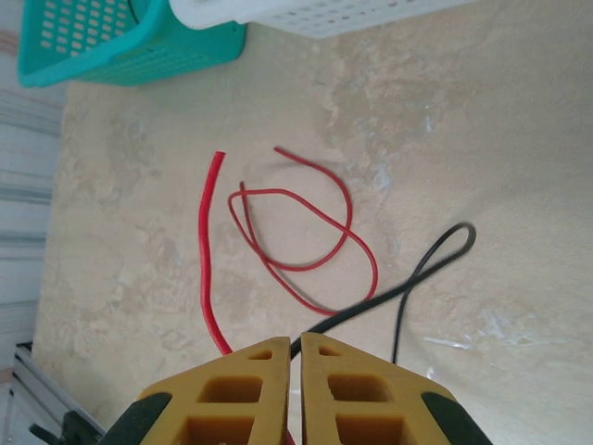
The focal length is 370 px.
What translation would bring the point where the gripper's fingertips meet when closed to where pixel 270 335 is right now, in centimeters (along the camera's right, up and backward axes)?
(-2.0, -5.7, -19.3)

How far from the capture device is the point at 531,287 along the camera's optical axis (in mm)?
188

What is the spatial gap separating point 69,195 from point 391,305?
0.493 m

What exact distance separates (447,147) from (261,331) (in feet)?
0.631

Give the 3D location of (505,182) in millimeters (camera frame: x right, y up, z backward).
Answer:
(116, 21, -199)

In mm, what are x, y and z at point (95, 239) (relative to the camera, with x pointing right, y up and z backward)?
(-255, -25, -467)

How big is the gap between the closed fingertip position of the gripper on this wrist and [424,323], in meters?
0.150

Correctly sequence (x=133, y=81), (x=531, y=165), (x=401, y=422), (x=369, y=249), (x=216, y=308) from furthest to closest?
1. (x=133, y=81)
2. (x=216, y=308)
3. (x=369, y=249)
4. (x=531, y=165)
5. (x=401, y=422)

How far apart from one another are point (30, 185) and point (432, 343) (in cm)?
65.0

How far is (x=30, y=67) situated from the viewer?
0.374 metres

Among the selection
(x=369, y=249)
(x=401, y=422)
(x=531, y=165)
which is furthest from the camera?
(x=369, y=249)

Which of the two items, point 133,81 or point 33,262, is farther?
point 33,262

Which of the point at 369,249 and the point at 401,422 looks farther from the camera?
the point at 369,249

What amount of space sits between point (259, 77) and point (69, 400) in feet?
1.569

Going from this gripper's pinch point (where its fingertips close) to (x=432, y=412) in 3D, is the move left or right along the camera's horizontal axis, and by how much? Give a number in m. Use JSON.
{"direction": "right", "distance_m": 0.022}

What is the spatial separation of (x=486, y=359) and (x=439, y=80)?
165mm

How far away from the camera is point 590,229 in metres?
0.176

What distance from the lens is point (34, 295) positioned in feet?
2.012

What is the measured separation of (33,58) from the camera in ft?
1.235

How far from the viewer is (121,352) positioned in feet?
1.348

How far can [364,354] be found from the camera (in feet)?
0.260

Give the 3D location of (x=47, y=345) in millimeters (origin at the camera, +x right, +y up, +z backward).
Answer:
(-361, -183, -529)

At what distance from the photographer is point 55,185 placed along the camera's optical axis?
558 millimetres

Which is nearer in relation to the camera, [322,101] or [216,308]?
[322,101]

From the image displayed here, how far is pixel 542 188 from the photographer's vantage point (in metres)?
0.189

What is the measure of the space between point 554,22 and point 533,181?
0.084 m

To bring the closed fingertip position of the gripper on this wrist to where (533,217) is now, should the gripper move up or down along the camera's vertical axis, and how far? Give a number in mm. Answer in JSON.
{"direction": "up", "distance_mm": 35}
